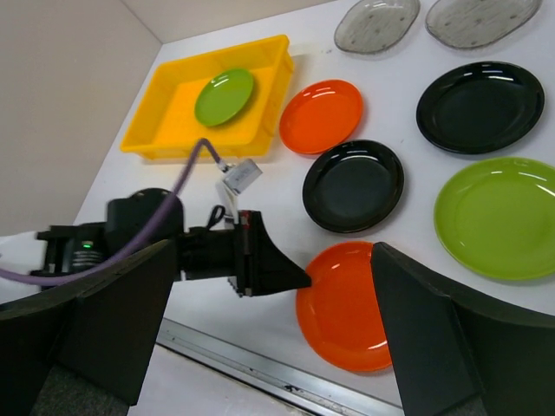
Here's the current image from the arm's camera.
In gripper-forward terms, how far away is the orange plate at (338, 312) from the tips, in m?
0.09 meters
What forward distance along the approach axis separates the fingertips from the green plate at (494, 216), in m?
0.17 meters
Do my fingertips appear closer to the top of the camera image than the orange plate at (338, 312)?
yes
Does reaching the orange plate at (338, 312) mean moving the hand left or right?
right
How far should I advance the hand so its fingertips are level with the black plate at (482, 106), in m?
0.32 meters
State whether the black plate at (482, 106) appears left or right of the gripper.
right
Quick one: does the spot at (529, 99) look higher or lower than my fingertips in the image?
higher
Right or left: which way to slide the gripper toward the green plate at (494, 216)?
right
